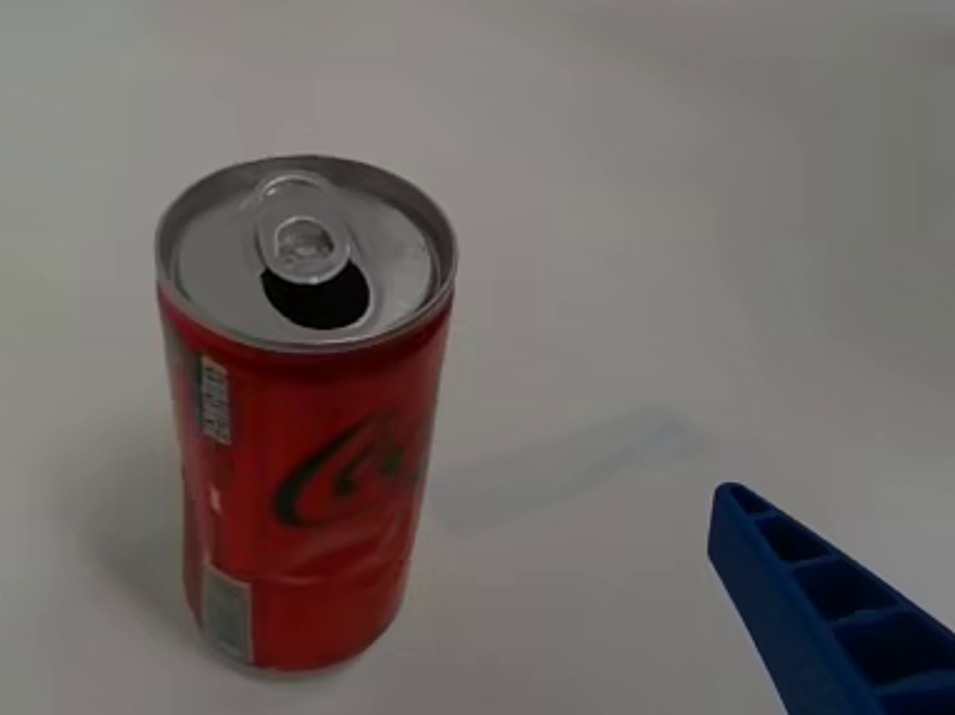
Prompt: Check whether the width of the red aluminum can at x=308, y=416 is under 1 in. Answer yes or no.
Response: no

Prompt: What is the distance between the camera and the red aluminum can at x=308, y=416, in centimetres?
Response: 16.0

